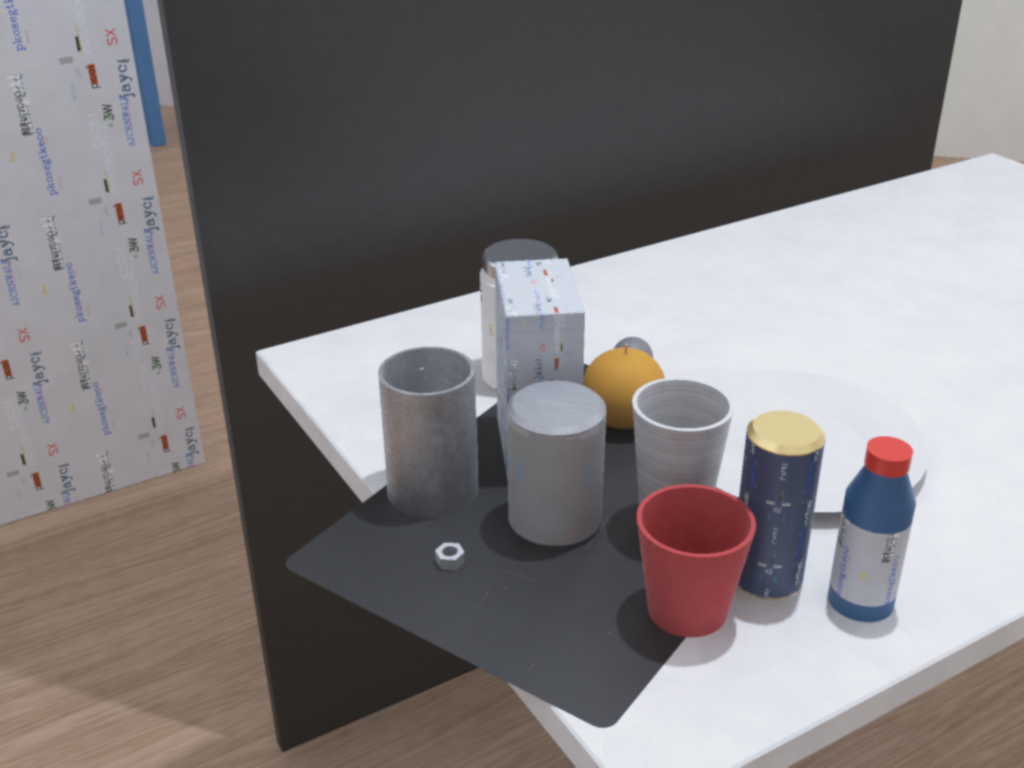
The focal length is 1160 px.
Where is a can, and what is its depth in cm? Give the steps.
Location: (780, 500)
Endpoints: (761, 597), (789, 411)
Span in pixels = √((789 − 761)² + (597 − 411)²) = 188 px
Actual span ≈ 13.9 cm
Depth = focal length × actual span / span in pixels = 1160 × 13.9 / 188 = 85.8 cm
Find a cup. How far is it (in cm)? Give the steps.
Location: (678, 446)
Endpoints: (635, 443), (727, 437)
Span in pixels = √((727 − 635)² + (443 − 437)²) = 92 px
Actual span ≈ 6.7 cm
Depth = focal length × actual span / span in pixels = 1160 × 6.7 / 92 = 84.5 cm
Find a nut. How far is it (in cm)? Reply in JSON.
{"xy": [450, 556], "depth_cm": 86.6}
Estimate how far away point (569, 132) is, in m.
1.373
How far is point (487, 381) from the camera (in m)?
1.088
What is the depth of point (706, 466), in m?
0.851
